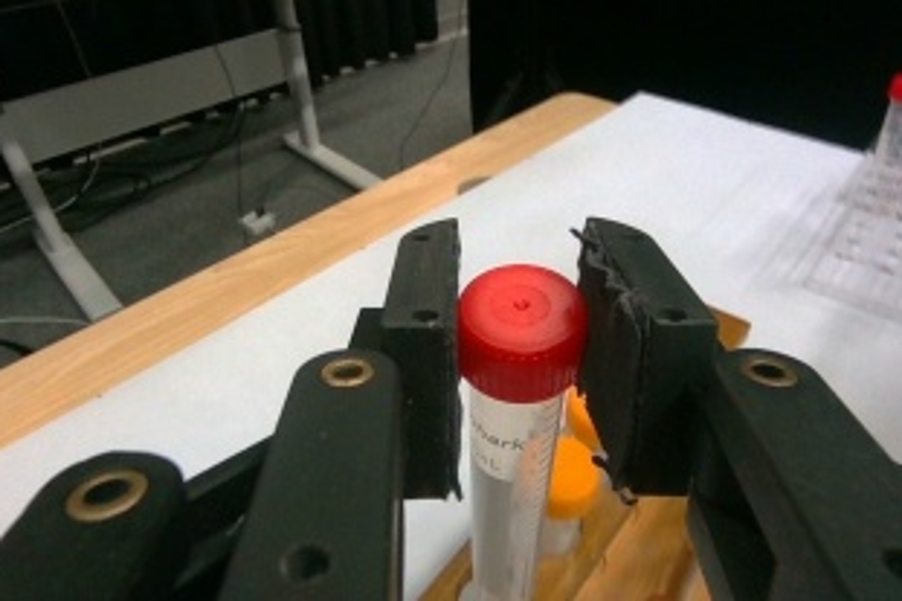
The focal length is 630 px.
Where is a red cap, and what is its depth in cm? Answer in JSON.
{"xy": [523, 317], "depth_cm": 9.4}
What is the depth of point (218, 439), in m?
0.341
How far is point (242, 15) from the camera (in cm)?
211.3
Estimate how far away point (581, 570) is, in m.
0.194
